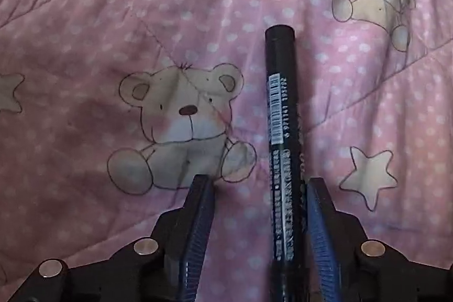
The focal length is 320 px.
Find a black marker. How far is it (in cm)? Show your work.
Position in the image: (284, 186)
Opposite edges: (270, 188), (304, 187)
Size in pixels = sqrt((304 - 270)^2 + (188 - 187)^2) = 34 px
Real size ≈ 1.3 cm
Distance from the camera = focal length * real size / size in pixels = 320 * 1.3 / 34 = 12.2 cm
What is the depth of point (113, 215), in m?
0.11
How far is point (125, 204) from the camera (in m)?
0.11
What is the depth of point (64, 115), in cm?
11.8
